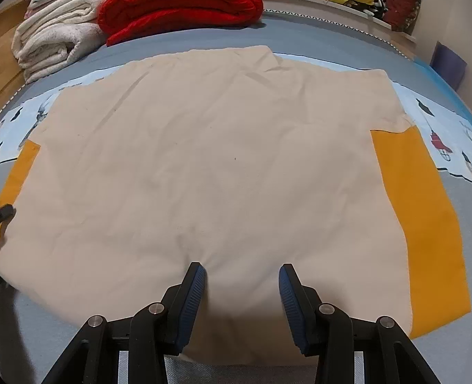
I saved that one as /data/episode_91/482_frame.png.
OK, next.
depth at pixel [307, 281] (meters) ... 0.13
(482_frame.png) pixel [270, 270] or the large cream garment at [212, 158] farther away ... large cream garment at [212, 158]
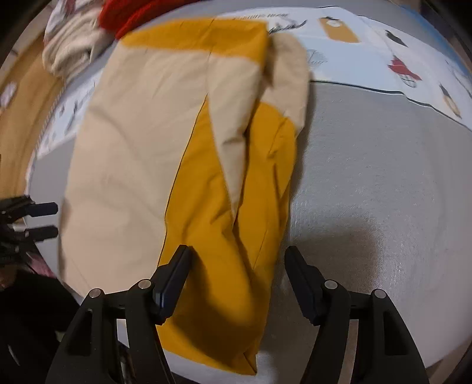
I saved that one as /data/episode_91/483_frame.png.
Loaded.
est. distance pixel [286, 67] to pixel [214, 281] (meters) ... 0.17
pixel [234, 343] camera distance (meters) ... 0.09
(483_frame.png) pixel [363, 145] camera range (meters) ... 0.13
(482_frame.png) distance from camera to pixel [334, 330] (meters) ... 0.06
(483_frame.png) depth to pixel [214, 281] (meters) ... 0.10
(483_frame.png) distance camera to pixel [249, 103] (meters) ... 0.12
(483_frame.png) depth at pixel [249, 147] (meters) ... 0.12
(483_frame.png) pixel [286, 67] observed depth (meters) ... 0.12
